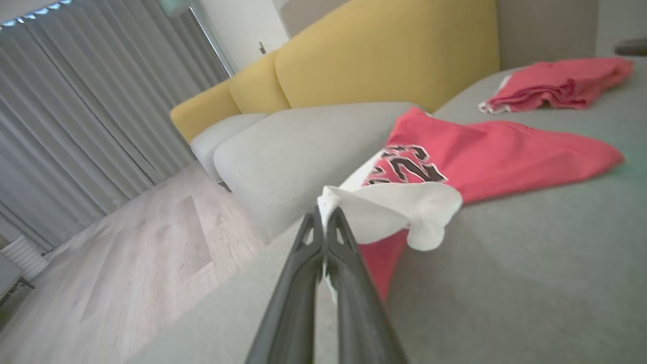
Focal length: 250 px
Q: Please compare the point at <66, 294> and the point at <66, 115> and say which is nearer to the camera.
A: The point at <66, 294>.
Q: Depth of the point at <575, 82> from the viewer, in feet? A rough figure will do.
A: 1 ft.
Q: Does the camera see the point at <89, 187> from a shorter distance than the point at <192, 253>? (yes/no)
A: No.
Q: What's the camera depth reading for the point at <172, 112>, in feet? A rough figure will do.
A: 8 ft.
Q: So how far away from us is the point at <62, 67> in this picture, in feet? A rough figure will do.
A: 8 ft.
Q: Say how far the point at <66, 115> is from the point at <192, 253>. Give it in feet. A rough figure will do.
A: 9 ft.
